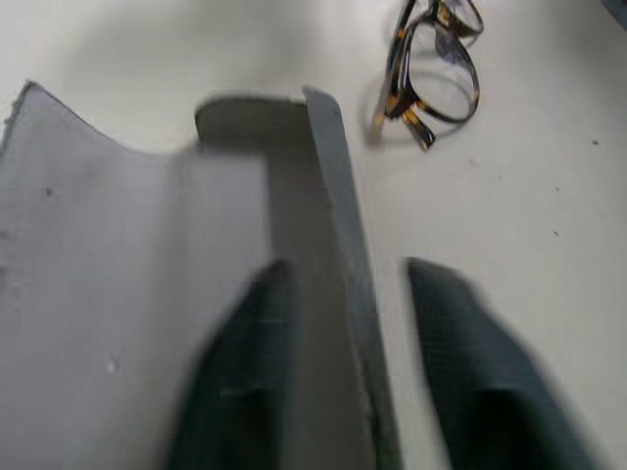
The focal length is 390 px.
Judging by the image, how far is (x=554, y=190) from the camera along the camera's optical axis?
158mm

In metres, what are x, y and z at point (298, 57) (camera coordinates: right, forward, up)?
(-0.009, 0.198, 0.093)

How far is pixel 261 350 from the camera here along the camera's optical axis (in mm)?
69

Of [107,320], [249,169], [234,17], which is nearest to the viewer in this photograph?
[107,320]

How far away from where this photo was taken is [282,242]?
0.467 feet

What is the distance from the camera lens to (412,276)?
0.316ft

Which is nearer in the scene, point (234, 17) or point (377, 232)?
point (377, 232)

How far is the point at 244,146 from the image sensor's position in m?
0.167

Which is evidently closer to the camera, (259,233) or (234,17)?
(259,233)

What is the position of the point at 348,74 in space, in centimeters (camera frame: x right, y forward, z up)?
(1.6, 19.0, 8.0)

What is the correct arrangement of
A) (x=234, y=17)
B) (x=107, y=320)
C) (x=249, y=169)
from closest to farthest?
(x=107, y=320) → (x=249, y=169) → (x=234, y=17)

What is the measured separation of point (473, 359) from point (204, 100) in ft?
0.536

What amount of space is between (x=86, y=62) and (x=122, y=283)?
0.134 meters

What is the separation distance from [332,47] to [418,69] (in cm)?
4.6

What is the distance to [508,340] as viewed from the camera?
7.1 cm

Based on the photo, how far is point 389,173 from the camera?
16.1 centimetres

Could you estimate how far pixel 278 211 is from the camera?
0.491 ft

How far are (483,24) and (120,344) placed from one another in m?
0.234

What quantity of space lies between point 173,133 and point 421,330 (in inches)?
5.51

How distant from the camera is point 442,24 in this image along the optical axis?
0.655ft

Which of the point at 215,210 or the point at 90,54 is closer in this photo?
the point at 215,210

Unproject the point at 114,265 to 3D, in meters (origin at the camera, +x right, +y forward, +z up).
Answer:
(-0.071, 0.135, -0.010)

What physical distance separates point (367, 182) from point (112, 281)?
102 mm
